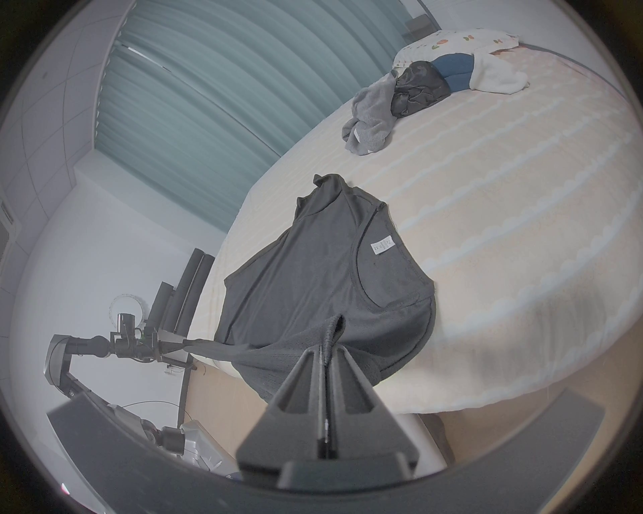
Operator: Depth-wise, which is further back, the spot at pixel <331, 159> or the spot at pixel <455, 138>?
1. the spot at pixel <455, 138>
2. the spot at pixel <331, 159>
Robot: 2
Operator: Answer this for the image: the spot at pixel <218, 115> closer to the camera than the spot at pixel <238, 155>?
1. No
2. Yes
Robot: 2
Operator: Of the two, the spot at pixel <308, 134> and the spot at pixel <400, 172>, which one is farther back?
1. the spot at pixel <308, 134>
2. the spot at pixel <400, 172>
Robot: 1
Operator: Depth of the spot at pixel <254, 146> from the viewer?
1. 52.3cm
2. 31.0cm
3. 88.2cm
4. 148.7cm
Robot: 4
